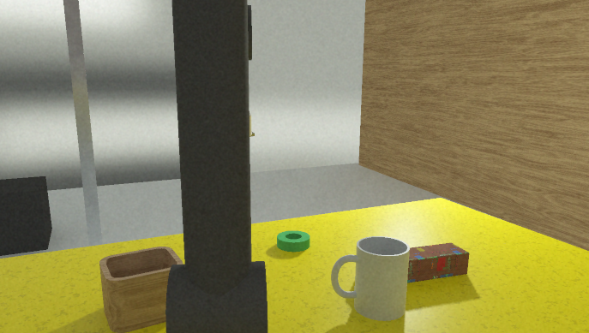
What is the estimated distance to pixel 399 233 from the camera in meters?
0.942

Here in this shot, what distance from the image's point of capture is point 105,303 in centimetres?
60.3

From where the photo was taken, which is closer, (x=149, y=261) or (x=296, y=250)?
(x=149, y=261)

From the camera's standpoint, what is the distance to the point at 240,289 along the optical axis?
0.401m

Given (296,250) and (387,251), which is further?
(296,250)

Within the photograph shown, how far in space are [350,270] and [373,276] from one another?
0.553ft

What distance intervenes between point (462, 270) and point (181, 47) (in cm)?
60.1

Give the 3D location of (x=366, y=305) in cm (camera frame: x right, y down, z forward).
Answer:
(9.9, 19.2, 61.2)

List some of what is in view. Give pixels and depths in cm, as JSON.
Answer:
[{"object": "mug", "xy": [377, 277], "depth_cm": 59.6}, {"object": "bin", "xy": [136, 292], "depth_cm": 57.3}]

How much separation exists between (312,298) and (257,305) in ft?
0.943

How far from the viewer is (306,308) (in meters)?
0.638

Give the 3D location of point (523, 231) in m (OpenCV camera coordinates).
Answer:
(0.493, 0.141, 0.958)

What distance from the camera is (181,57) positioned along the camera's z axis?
36.6 centimetres

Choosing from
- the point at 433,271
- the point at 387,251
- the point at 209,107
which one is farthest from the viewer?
the point at 433,271

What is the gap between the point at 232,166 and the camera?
1.251 feet

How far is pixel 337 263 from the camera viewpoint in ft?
2.019

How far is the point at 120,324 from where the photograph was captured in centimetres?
57.2

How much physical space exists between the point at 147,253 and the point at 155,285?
83 millimetres
